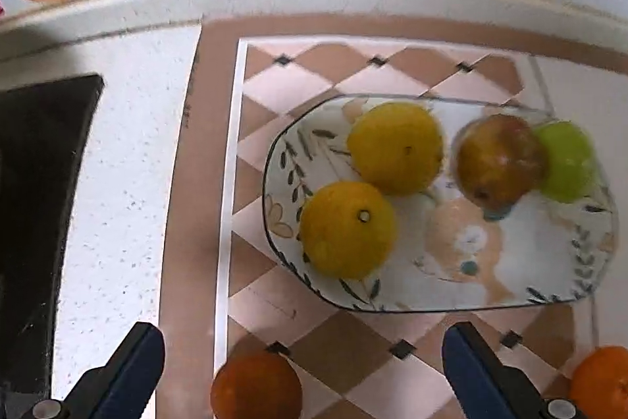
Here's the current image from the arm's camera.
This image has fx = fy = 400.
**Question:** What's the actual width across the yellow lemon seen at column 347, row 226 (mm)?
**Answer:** 57 mm

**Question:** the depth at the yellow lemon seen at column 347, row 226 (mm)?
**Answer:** 221 mm

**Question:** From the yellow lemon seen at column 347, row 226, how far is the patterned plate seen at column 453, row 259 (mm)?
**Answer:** 99 mm

